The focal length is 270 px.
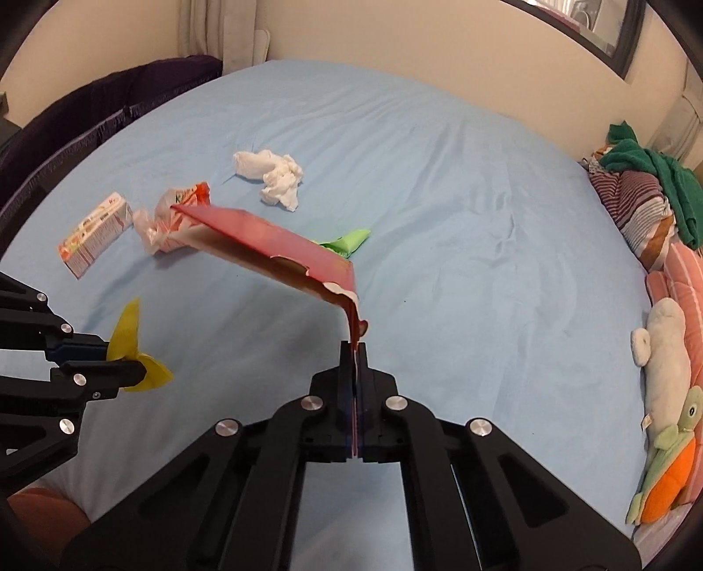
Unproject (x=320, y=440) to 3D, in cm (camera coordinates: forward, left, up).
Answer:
(6.6, 0.8, -4.4)

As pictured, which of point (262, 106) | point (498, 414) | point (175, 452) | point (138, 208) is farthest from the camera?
point (262, 106)

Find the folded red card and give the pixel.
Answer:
(281, 252)

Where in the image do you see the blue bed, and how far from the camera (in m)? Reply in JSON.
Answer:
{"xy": [462, 184], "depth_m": 0.387}

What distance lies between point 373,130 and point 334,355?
0.422m

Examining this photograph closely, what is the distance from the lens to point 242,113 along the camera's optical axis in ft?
1.486

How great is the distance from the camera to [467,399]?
0.211m

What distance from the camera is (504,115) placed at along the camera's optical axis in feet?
2.547

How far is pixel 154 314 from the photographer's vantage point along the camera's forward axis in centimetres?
21.2

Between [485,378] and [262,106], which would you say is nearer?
[485,378]

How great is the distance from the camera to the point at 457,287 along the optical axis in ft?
0.903

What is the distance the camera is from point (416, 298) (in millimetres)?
261

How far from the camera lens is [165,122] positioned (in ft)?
1.438

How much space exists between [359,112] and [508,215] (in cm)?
37.1

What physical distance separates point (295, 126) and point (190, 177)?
21.5cm

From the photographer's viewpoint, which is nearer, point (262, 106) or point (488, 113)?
point (262, 106)

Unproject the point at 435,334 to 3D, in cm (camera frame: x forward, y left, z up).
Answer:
(24.2, -8.0, -4.9)

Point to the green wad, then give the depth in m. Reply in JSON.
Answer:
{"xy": [347, 241], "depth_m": 0.262}

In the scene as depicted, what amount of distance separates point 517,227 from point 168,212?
0.457 m

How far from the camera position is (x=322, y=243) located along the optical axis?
257mm
